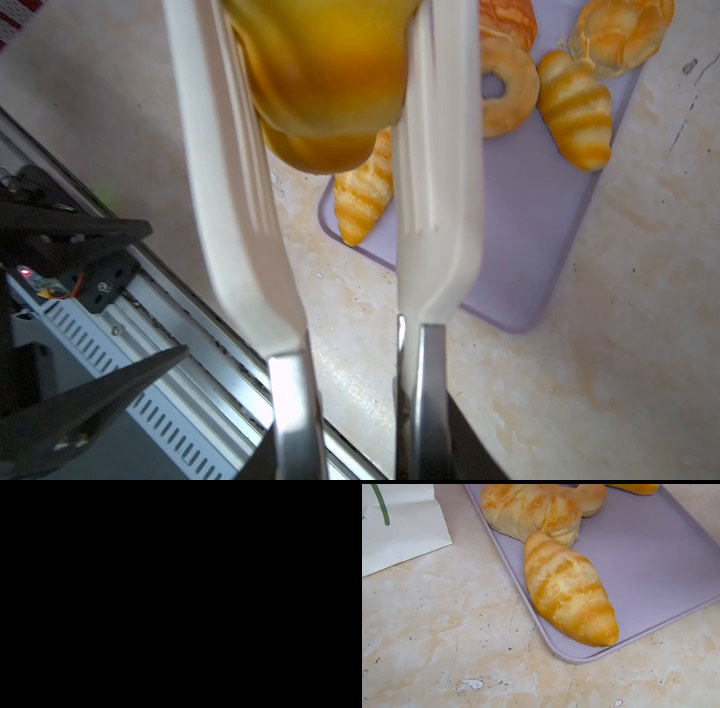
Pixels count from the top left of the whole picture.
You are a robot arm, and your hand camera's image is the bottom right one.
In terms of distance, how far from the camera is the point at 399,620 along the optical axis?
270mm

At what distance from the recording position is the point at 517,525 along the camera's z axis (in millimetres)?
315

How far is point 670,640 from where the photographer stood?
0.256m

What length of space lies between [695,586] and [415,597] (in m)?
0.303

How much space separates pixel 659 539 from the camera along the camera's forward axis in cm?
34.5

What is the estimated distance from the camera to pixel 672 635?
0.852ft

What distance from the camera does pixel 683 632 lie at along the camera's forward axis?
262mm

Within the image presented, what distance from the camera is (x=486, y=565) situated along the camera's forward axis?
314 mm

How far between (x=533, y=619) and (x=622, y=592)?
10.6 cm

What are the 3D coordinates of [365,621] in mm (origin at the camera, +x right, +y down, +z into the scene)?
(-149, 24, 269)

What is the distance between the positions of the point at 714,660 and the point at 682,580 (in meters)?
0.102

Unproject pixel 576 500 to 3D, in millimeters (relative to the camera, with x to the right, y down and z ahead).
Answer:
(48, -108, 344)

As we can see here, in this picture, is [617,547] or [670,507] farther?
[670,507]

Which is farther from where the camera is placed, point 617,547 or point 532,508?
point 617,547

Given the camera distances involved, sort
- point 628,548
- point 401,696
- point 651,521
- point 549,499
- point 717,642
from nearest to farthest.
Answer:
point 401,696
point 717,642
point 549,499
point 628,548
point 651,521

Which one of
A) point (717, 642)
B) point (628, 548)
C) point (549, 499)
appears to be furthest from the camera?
point (628, 548)

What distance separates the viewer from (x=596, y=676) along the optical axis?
0.234 meters

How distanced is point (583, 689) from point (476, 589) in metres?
0.146

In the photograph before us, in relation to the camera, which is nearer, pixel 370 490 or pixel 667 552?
pixel 370 490

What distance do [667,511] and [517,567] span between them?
0.239m

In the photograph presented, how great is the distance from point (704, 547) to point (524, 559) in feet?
0.785

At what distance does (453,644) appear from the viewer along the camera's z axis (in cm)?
25.5

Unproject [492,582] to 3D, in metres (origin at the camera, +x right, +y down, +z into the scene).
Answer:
(-0.047, -0.011, 0.300)
